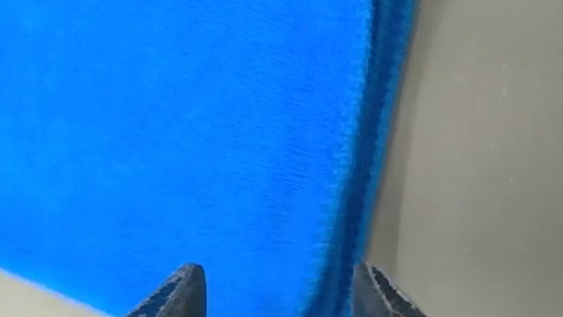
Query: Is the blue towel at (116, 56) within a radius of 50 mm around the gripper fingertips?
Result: no
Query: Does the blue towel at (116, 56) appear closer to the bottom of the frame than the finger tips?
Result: no
